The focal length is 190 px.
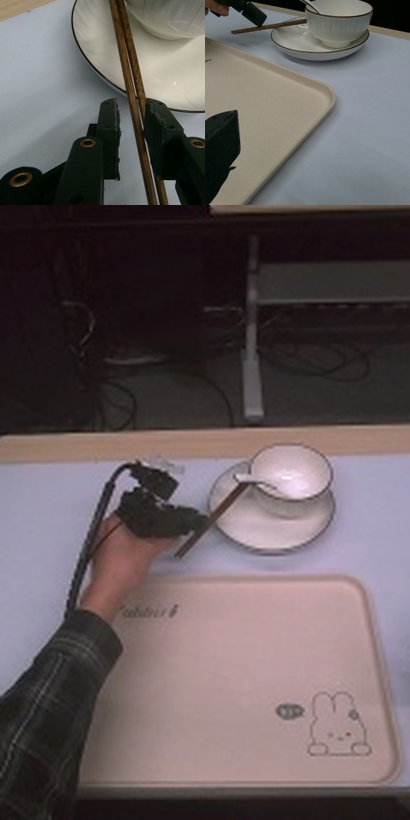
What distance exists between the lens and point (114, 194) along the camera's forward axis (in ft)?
0.428

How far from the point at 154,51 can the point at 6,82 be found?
144 mm

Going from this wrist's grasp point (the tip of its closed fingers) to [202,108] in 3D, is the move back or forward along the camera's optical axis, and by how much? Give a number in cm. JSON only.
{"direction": "forward", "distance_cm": 2.7}

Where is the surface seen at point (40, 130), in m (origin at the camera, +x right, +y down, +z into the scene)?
(-0.048, 0.022, 0.148)

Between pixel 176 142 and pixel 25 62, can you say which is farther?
pixel 25 62

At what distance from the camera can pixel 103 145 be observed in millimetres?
73

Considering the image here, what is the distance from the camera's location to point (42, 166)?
13.5cm

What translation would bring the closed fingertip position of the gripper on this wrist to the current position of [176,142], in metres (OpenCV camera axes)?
(0.010, 0.008, -0.045)

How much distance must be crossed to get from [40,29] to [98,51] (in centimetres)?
6.9

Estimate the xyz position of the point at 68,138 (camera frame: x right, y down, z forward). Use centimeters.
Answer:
(-2.6, 2.8, 14.6)

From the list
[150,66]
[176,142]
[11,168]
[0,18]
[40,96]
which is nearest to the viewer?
[176,142]

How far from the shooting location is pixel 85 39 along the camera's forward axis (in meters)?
0.168

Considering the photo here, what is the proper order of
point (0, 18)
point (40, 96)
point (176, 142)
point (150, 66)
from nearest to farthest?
point (176, 142), point (40, 96), point (150, 66), point (0, 18)

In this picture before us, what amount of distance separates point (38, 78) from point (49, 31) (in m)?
0.059

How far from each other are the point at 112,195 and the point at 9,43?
163mm

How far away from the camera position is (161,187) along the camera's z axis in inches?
3.44

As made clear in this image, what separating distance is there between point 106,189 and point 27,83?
10.9cm

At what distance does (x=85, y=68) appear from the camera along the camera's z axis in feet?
0.580

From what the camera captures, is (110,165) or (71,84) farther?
(71,84)

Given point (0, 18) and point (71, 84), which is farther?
point (0, 18)

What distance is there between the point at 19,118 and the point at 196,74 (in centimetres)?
16.6

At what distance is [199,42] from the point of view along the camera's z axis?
199mm

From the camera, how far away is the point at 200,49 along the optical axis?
194 millimetres

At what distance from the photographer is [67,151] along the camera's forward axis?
0.465 feet

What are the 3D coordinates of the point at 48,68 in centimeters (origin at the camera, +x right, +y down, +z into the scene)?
(-4.9, -3.1, 17.3)

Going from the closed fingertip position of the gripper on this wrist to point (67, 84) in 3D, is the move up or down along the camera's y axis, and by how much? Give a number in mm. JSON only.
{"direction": "up", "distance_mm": 24}

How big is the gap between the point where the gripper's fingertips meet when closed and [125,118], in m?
0.045
